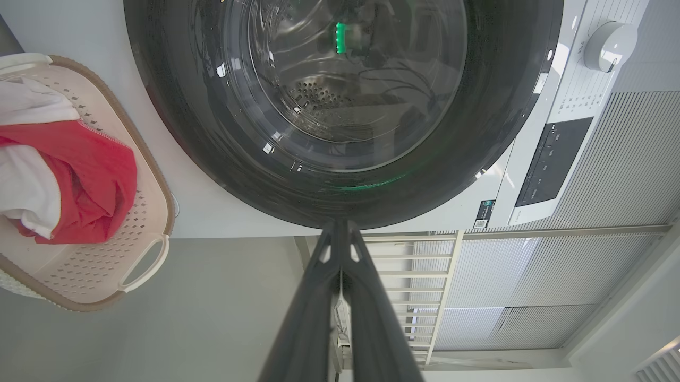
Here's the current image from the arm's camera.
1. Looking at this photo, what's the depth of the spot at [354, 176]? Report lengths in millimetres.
About 444 millimetres
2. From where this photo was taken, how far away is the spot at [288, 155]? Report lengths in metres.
About 0.431 metres
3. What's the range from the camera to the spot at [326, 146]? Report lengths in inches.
About 17.2 inches
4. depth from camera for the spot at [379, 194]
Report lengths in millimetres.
About 435 millimetres
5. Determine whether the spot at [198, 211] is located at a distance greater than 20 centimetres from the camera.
Yes
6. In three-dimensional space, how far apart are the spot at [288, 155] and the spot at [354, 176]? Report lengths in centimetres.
About 11.7 centimetres
